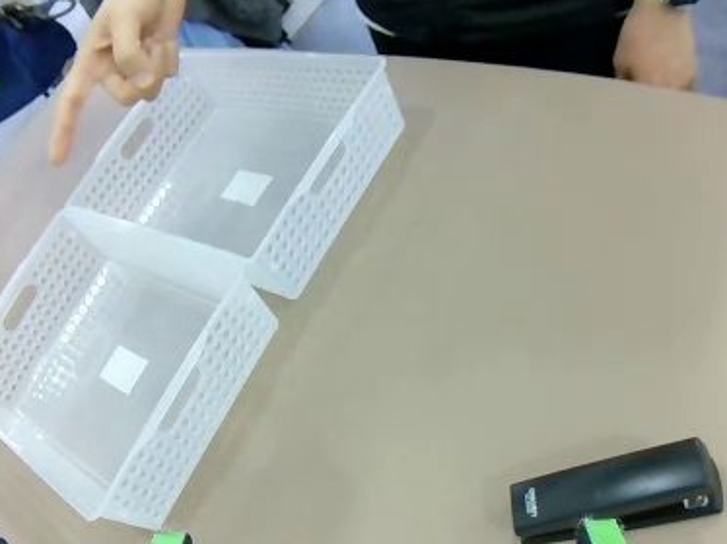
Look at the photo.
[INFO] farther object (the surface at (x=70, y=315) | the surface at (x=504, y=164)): surface at (x=70, y=315)
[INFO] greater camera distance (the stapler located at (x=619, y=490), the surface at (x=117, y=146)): surface at (x=117, y=146)
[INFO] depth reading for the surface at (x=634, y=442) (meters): 0.39
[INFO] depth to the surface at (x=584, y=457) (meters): 0.40
